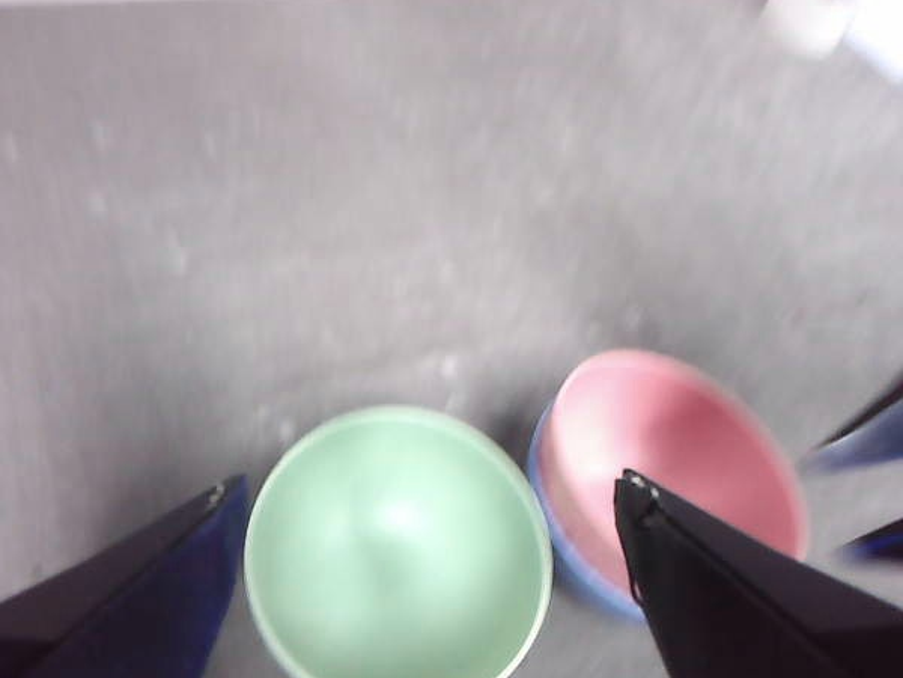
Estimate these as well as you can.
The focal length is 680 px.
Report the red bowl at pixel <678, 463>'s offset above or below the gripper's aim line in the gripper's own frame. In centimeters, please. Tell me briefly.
You'd move 14 centimeters down.
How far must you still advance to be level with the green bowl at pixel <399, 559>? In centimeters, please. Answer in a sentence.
Counting only the direction the gripper points, the green bowl at pixel <399, 559> is ahead of the jaw tips by 22 centimeters.
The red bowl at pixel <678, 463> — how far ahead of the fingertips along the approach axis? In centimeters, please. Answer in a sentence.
Counting only the direction the gripper points, the red bowl at pixel <678, 463> is ahead of the jaw tips by 26 centimeters.
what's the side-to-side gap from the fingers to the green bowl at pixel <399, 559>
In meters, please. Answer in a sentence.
To line the gripper up with the green bowl at pixel <399, 559>, it needs to move 0.02 meters left.
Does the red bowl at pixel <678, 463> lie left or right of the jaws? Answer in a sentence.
Aligning the TCP with the red bowl at pixel <678, 463> requires a shift to the right.
